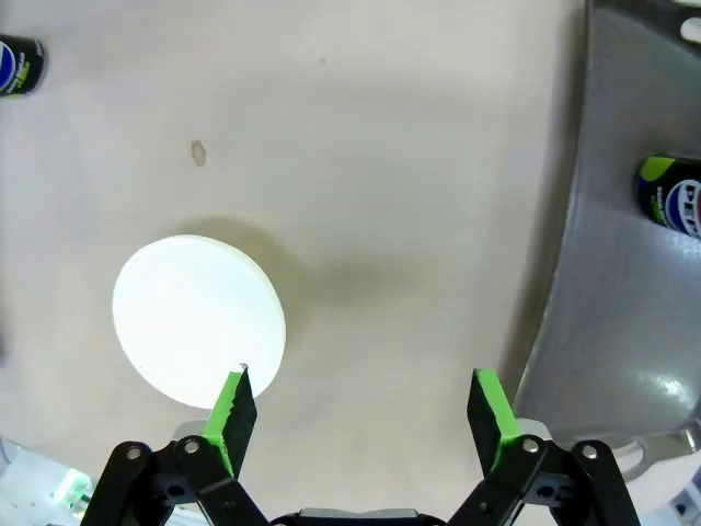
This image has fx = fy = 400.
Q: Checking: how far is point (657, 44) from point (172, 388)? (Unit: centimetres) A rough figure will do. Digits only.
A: 42
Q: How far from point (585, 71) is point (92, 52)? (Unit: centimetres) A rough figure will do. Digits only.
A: 34
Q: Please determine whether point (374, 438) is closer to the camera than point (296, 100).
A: No.
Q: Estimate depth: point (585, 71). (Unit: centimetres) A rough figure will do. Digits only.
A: 20
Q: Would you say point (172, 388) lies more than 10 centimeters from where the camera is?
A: Yes.
